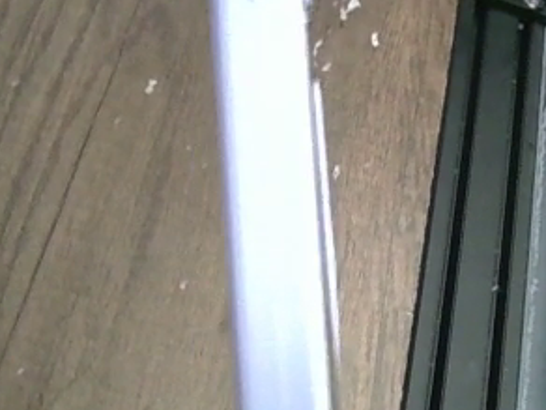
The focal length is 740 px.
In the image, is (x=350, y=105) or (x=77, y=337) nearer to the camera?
(x=77, y=337)

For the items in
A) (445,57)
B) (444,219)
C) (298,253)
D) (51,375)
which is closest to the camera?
(298,253)

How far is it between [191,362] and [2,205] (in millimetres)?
113

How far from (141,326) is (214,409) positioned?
0.164 ft

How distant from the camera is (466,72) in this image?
0.43 metres

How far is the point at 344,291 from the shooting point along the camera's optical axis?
14.37 inches

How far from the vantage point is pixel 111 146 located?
1.232 ft

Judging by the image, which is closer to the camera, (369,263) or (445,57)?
(369,263)

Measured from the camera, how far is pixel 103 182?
36.8 cm

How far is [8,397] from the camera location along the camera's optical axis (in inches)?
12.75

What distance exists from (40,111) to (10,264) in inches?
3.11

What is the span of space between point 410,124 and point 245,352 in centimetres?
33.4

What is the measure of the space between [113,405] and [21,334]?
0.05 m

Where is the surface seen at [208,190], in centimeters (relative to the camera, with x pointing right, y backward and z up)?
(-3.1, -37.5, 0.7)

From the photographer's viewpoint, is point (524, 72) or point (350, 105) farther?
point (524, 72)

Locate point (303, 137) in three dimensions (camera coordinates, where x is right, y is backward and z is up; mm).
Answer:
(4, -92, 8)

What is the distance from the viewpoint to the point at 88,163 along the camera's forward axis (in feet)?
1.22

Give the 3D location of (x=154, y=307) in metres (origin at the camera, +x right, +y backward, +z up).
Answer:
(-0.053, -0.348, -0.048)

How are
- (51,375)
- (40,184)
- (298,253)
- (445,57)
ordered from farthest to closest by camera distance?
(445,57)
(40,184)
(51,375)
(298,253)

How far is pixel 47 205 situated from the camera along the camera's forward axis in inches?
14.14

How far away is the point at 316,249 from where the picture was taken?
0.09 m

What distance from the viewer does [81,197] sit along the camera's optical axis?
363mm

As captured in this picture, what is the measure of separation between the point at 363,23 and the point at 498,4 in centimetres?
9.1
